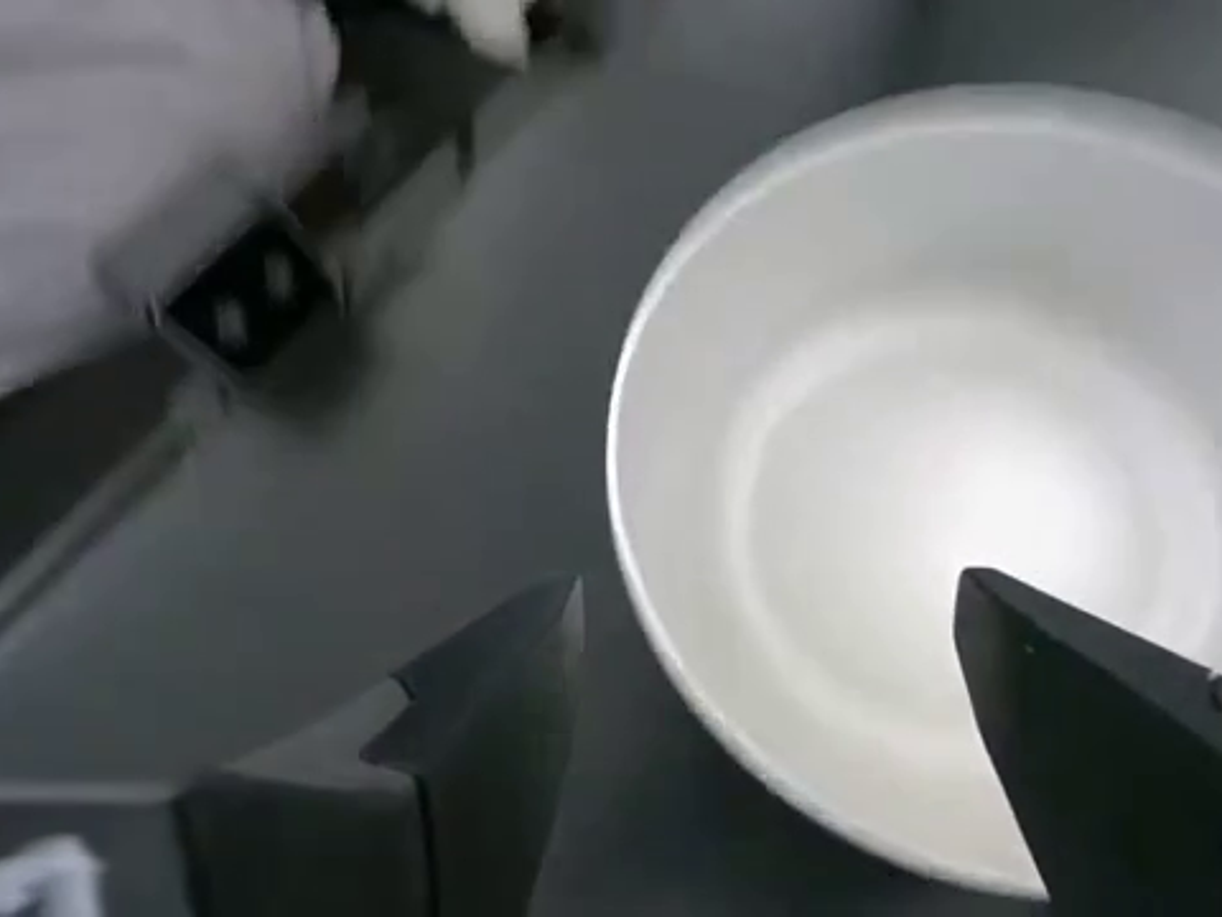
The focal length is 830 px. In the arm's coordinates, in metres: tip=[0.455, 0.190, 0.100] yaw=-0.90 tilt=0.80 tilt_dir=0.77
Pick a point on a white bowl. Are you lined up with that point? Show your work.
White bowl: pixel (1027, 345)
Going straight down, the gripper lands at: (774, 691)
Gap right in the picture ≈ 0.069 m
Gap up in the picture ≈ 0.091 m
Picture right, in the arm's axes = (cos(yaw), sin(yaw)) = (cos(-0.90), sin(-0.90)) = (0.622, -0.783)
Picture up, in the arm's axes = (-sin(yaw), cos(yaw)) = (0.783, 0.622)
Move = gap right × picture right + gap up × picture up = 0.069 × (0.622, -0.783) + 0.091 × (0.783, 0.622) = (0.114, 0.003) m
New position = tip + move = (0.455, 0.190) + (0.114, 0.003) = (0.569, 0.193) m
Length of the move = √(0.114² + 0.003²) = 0.114 m
Lined up (within 0.02 m)? 0.114 ≥ 0.02, so no
